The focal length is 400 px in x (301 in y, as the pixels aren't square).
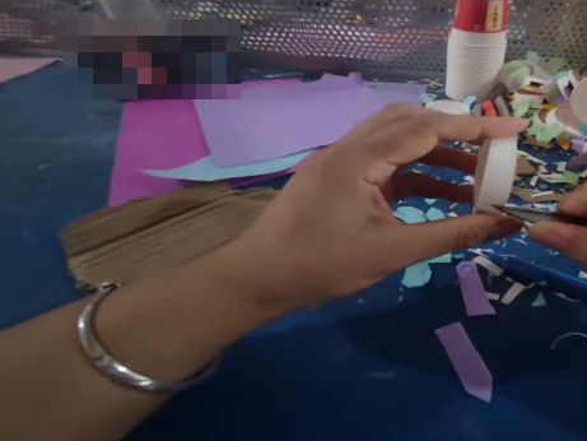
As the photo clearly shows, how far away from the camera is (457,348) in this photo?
0.713 feet

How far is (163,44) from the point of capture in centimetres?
56.2

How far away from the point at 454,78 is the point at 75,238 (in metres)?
0.411

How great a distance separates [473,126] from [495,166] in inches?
1.00

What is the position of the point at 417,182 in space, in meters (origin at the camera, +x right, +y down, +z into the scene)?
(0.063, -0.026, 0.210)

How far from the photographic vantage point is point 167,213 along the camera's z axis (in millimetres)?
349

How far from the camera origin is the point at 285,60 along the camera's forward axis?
0.633 metres

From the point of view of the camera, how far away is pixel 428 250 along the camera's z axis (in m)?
0.165

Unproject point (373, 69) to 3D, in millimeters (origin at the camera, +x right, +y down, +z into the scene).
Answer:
(107, -298, 576)

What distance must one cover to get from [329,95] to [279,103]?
0.196 feet

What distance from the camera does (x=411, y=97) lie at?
470 mm

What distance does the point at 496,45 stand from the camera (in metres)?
0.393

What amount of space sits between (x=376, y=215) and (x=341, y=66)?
52.5cm

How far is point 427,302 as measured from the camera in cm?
24.4

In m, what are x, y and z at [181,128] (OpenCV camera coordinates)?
(-0.111, -0.129, 0.482)

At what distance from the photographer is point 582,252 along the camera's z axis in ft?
0.449
